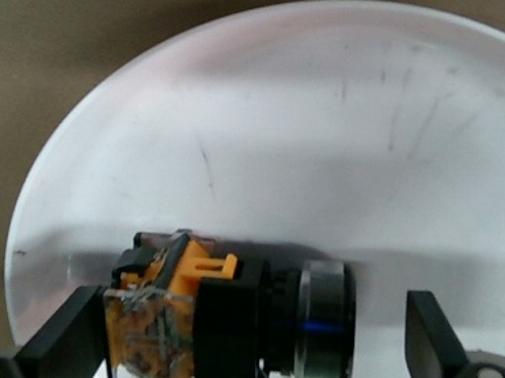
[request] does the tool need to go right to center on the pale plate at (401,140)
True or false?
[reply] true
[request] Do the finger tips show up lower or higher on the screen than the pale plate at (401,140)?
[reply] lower
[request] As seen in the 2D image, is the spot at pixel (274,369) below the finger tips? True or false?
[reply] true
